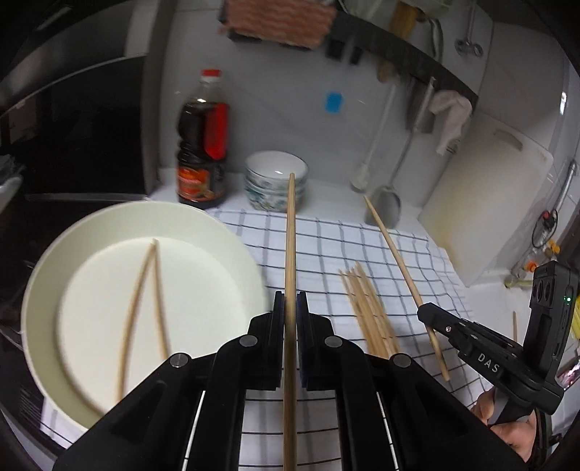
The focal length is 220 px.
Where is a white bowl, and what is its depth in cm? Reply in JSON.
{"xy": [268, 169], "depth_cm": 38.9}
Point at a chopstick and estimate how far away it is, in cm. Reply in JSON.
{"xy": [399, 260], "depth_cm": 21.8}
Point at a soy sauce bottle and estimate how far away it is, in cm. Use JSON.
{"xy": [202, 126], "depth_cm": 31.1}
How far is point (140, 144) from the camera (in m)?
0.315
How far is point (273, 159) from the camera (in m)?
0.414
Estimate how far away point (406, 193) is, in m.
0.556
